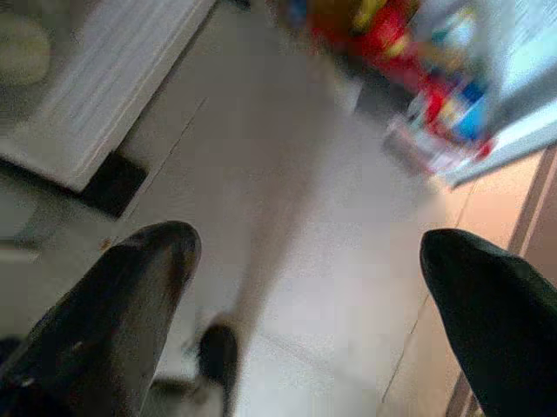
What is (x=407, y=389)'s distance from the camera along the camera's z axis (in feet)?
2.198

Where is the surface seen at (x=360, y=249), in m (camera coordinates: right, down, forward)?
(0.170, 0.087, 0.703)

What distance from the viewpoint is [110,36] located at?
644 mm

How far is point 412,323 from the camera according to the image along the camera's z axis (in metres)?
0.692

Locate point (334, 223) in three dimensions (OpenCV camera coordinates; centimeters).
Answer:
(11.8, 3.5, 70.6)

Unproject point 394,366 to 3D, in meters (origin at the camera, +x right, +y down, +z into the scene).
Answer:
(0.231, 0.311, 0.677)

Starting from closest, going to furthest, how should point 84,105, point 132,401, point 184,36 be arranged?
1. point 132,401
2. point 84,105
3. point 184,36

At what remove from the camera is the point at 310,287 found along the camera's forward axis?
68.3 centimetres

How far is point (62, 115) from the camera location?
614mm

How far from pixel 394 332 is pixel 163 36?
0.720 metres

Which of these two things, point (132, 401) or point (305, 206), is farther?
point (305, 206)

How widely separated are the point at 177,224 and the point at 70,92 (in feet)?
2.177

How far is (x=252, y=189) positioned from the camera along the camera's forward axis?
0.699 meters

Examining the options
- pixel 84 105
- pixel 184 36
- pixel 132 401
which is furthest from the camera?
pixel 184 36

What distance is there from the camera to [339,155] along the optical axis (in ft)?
2.394

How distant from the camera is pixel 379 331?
0.684 meters

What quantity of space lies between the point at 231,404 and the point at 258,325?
0.144 meters

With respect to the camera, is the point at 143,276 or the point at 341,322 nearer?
the point at 143,276

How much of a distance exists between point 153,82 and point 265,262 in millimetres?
415

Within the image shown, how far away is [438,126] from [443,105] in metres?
0.038

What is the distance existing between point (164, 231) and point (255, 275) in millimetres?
603

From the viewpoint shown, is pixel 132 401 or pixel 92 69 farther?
pixel 92 69

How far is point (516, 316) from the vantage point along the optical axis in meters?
0.065
